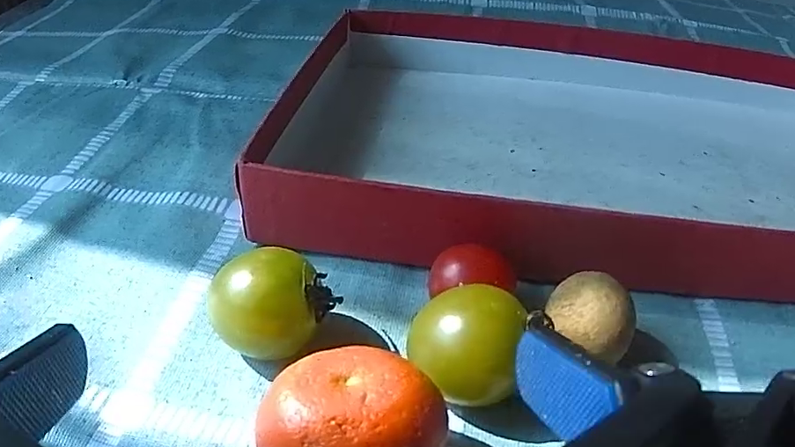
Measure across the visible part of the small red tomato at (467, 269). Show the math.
True span ≈ 2.6 cm
Edge pixels: (429, 271), (511, 267)
Apparent span = √((511 - 429)² + (271 - 267)²) = 82 px
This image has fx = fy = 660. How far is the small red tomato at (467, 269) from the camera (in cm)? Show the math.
Depth = focal length × true span / apparent span = 660 × 2.6 / 82 = 20.9 cm
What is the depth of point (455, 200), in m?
0.202
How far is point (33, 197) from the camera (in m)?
0.274
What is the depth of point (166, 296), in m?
0.217
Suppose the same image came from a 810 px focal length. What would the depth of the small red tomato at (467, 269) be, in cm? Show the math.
Depth = focal length × true span / apparent span = 810 × 2.6 / 82 = 25.7 cm
